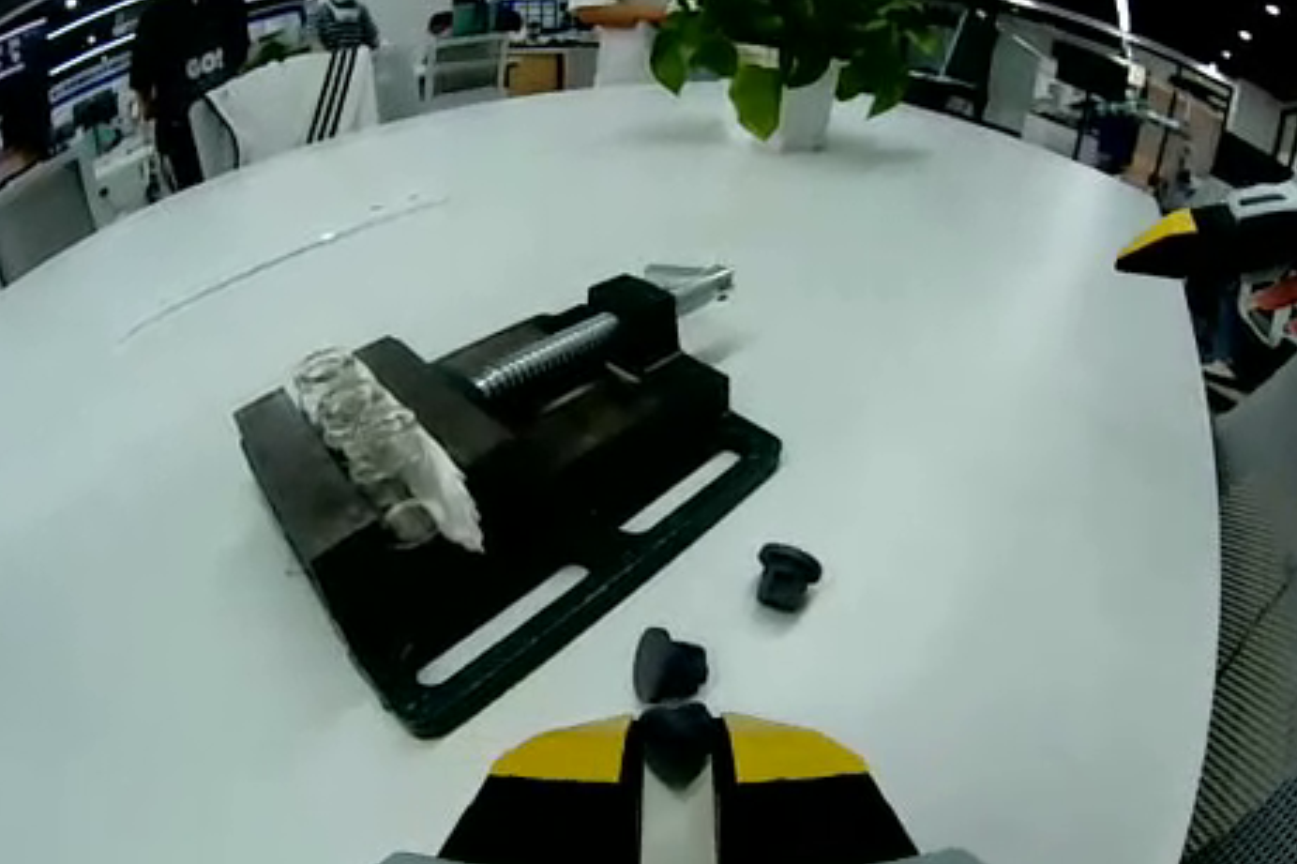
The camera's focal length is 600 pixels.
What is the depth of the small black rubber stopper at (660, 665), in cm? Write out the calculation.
Actual size ≈ 1.7 cm
Edge pixels: (634, 665), (707, 665)
Apparent size = 707 - 634 = 73 px
Depth = focal length × actual size / apparent size = 600 × 1.7 / 73 = 14.0 cm
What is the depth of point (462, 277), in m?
0.32
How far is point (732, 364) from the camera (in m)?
0.26
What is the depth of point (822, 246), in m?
0.38
